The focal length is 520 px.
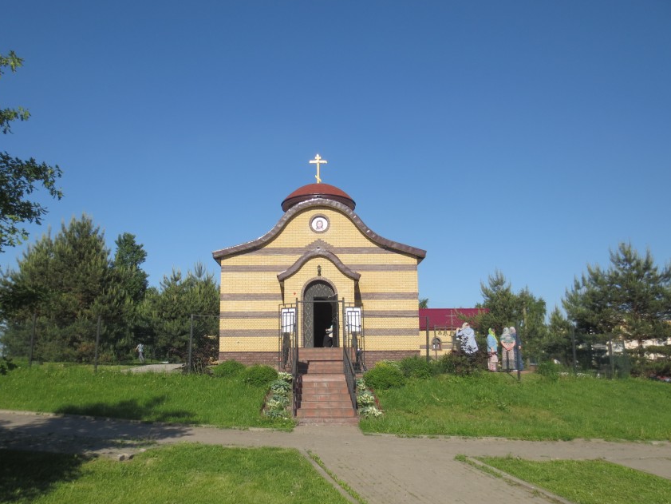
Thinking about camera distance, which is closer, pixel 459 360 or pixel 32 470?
pixel 32 470

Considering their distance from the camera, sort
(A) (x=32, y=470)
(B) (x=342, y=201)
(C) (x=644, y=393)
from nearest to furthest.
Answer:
(A) (x=32, y=470), (C) (x=644, y=393), (B) (x=342, y=201)

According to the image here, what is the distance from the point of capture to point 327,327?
2353 cm

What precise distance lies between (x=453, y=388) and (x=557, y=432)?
434 centimetres

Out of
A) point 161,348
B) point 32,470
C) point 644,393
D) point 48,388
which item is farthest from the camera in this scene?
point 161,348

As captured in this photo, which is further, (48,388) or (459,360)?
(459,360)

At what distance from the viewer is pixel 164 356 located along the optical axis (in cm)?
3585

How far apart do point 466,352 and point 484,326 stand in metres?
17.9

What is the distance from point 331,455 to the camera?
10.1 m

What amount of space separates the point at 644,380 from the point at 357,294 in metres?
12.0

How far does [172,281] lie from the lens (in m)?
32.7

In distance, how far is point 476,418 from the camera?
47.4ft

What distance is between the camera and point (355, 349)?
63.5 feet

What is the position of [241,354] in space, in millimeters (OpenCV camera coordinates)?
(-3742, 4060, 20534)

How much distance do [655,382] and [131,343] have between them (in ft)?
86.3

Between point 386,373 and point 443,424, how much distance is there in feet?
13.4

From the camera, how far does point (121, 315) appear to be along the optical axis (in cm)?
2957

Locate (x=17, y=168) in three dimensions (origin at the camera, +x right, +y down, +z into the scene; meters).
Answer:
(-5.07, -1.32, 8.19)

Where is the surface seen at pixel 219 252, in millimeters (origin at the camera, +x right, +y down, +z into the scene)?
(-4688, 5, 20949)

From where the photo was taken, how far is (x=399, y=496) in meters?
7.71

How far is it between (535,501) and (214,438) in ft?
22.0

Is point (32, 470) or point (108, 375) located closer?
point (32, 470)

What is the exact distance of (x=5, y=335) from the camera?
27544 mm
